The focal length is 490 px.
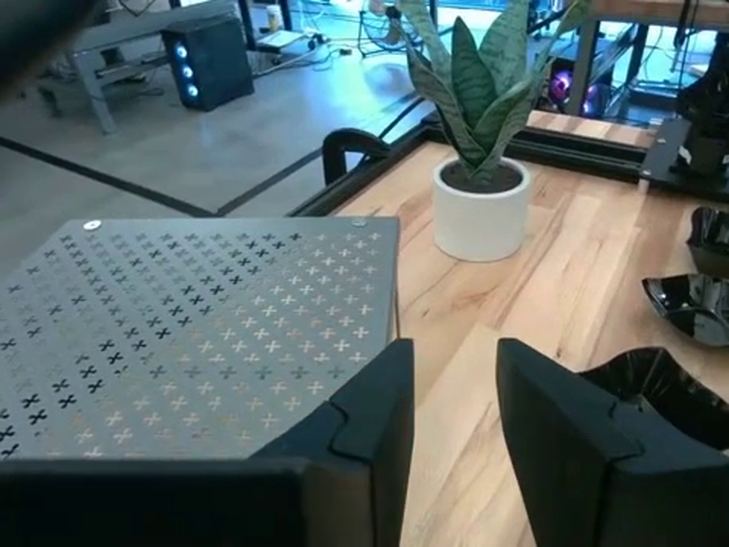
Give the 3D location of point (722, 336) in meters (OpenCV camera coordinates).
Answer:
(0.282, 0.050, 0.358)

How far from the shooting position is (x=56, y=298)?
269 mm

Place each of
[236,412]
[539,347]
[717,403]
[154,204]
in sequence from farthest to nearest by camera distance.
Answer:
[154,204], [539,347], [717,403], [236,412]

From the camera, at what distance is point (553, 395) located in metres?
0.07

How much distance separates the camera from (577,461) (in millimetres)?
64

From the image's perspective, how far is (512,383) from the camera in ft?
0.30

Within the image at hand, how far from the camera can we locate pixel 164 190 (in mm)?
2686

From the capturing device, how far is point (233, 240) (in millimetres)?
301

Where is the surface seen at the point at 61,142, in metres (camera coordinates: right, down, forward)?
(-1.908, -0.833, 3.309)

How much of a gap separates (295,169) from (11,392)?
8.645ft

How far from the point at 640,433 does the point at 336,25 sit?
5412 millimetres

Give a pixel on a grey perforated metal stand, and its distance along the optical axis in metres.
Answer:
(167, 336), 0.238 metres

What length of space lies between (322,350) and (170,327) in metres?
0.08

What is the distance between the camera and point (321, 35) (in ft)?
15.34

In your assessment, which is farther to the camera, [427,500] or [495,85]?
[495,85]

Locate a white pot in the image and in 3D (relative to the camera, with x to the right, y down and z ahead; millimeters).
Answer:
[479, 198], at (106, -69, 445)

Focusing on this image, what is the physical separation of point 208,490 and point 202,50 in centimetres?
388.9

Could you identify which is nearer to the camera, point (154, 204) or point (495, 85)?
point (495, 85)

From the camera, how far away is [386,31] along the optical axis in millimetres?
4369
